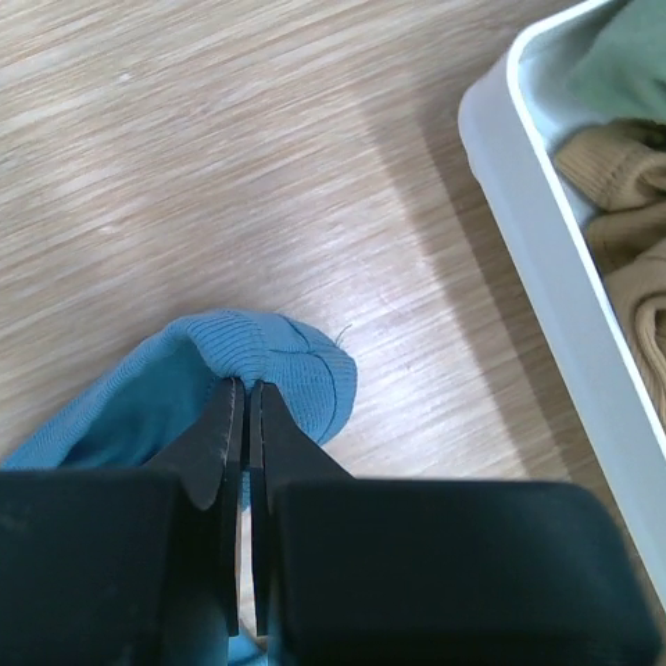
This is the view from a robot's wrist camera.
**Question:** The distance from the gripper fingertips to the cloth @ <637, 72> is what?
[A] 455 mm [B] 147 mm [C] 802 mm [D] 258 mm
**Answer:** [B] 147 mm

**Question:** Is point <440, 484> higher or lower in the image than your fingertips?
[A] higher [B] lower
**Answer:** [B] lower

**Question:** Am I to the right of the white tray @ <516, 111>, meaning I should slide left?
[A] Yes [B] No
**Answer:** [B] No

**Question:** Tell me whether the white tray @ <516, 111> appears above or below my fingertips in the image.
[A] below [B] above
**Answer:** [B] above

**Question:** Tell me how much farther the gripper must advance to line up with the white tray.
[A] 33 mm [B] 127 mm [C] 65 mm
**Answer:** [C] 65 mm

